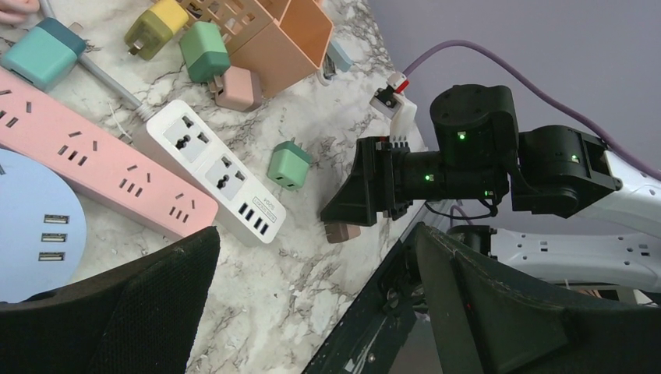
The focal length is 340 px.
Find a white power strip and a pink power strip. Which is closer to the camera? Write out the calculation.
White power strip: at (175, 139), depth ≈ 28.9 cm
Pink power strip: at (106, 171), depth ≈ 24.6 cm
Depths: 24.6 < 28.9
Answer: pink power strip
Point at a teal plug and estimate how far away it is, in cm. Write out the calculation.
Location: (40, 58)
Opposite edges: (22, 77), (69, 30)
Size in pixels = √((69 - 22)² + (77 - 30)²) = 66 px
Physical size ≈ 4.5 cm
Depth = focal length × physical size / size in pixels = 340 × 4.5 / 66 = 23.2 cm
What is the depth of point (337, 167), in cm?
50.2
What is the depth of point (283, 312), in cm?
37.6
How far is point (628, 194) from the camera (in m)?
0.315
